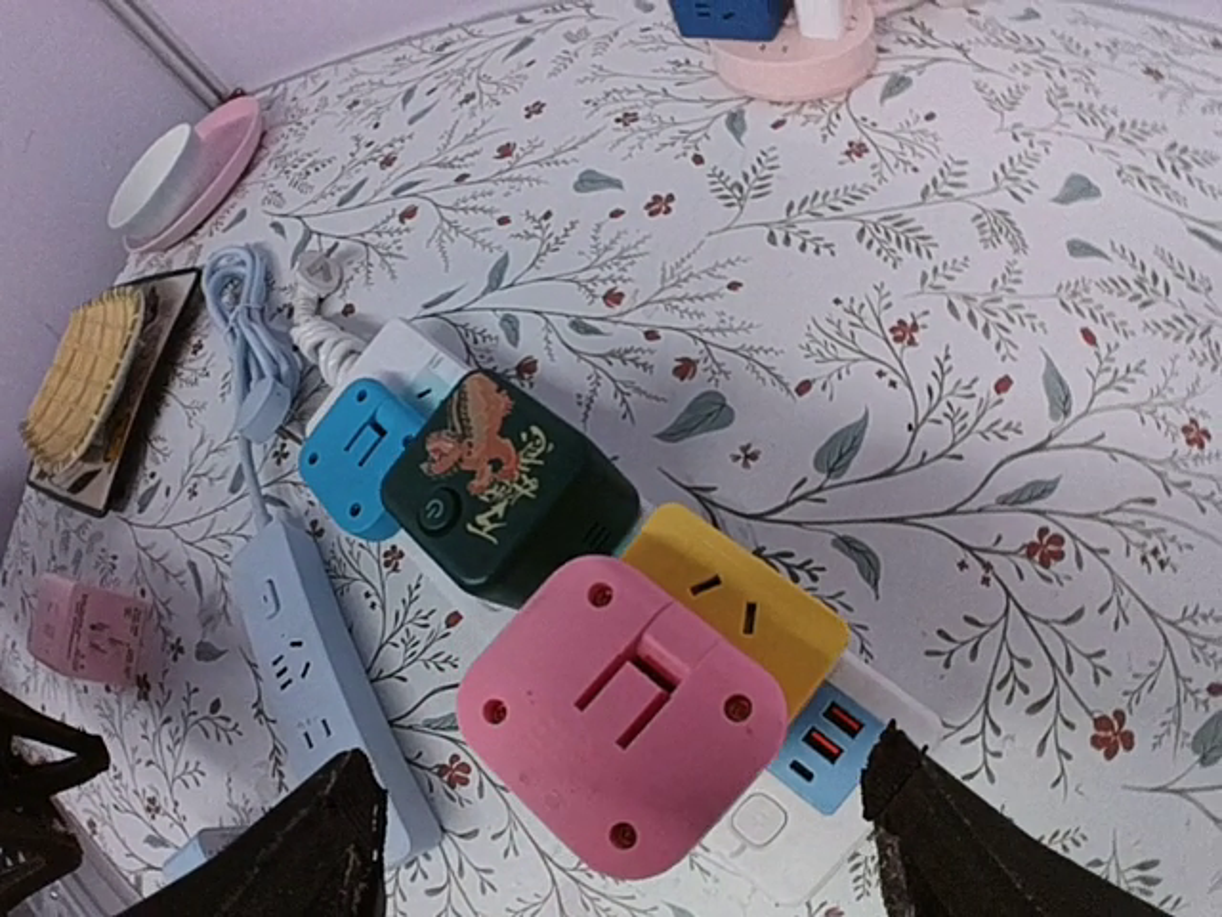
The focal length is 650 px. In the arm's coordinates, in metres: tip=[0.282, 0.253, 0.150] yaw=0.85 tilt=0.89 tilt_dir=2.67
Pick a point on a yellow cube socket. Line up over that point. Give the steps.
Yellow cube socket: at (766, 616)
Going straight down, the gripper lands at: (672, 770)
Gap right in the picture: about 0.020 m
Gap up in the picture: about 0.035 m
Picture right, in the arm's axes = (cos(yaw), sin(yaw)) = (cos(0.85), sin(0.85)) = (0.660, 0.751)
Picture up, in the arm's axes = (-sin(yaw), cos(yaw)) = (-0.751, 0.660)
Move = gap right * picture right + gap up * picture up = 0.020 * (0.660, 0.751) + 0.035 * (-0.751, 0.660) = (-0.013, 0.038) m
Goal = tip + move = (0.282, 0.253) + (-0.013, 0.038) = (0.269, 0.291) m
Distance to move = sqrt((-0.013)^2 + 0.038^2) = 0.040 m
Already lined up (within 0.02 m)? 0.040 >= 0.02, so no
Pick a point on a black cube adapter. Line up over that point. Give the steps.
Black cube adapter: at (503, 491)
Going straight down, the gripper lands at: (672, 770)
Gap right in the picture: about -0.049 m
Gap up in the picture: about 0.074 m
Picture right, in the arm's axes = (cos(yaw), sin(yaw)) = (cos(0.85), sin(0.85)) = (0.660, 0.751)
Picture up, in the arm's axes = (-sin(yaw), cos(yaw)) = (-0.751, 0.660)
Move = gap right * picture right + gap up * picture up = -0.049 * (0.660, 0.751) + 0.074 * (-0.751, 0.660) = (-0.088, 0.012) m
Goal = tip + move = (0.282, 0.253) + (-0.088, 0.012) = (0.194, 0.265) m
Distance to move = sqrt((-0.088)^2 + 0.012^2) = 0.089 m
Already lined up (within 0.02 m)? 0.089 >= 0.02, so no
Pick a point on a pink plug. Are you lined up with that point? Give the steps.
Pink plug: at (608, 705)
Going straight down, the gripper lands at: (672, 770)
Gap right in the picture: about -0.013 m
Gap up in the picture: about 0.014 m
Picture right, in the arm's axes = (cos(yaw), sin(yaw)) = (cos(0.85), sin(0.85)) = (0.660, 0.751)
Picture up, in the arm's axes = (-sin(yaw), cos(yaw)) = (-0.751, 0.660)
Move = gap right * picture right + gap up * picture up = -0.013 * (0.660, 0.751) + 0.014 * (-0.751, 0.660) = (-0.019, -0.001) m
Goal = tip + move = (0.282, 0.253) + (-0.019, -0.001) = (0.263, 0.252) m
Distance to move = sqrt((-0.019)^2 + (-0.001)^2) = 0.019 m
Lined up (within 0.02 m)? 0.019 < 0.02, so yes
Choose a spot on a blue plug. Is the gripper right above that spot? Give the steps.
Blue plug: at (367, 428)
Going straight down, the gripper lands at: (672, 770)
Gap right in the picture: about -0.138 m
Gap up in the picture: about 0.129 m
Picture right, in the arm's axes = (cos(yaw), sin(yaw)) = (cos(0.85), sin(0.85)) = (0.660, 0.751)
Picture up, in the arm's axes = (-sin(yaw), cos(yaw)) = (-0.751, 0.660)
Move = gap right * picture right + gap up * picture up = -0.138 * (0.660, 0.751) + 0.129 * (-0.751, 0.660) = (-0.188, -0.018) m
Goal = tip + move = (0.282, 0.253) + (-0.188, -0.018) = (0.094, 0.235) m
Distance to move = sqrt((-0.188)^2 + (-0.018)^2) = 0.189 m
Lined up (within 0.02 m)? 0.189 >= 0.02, so no
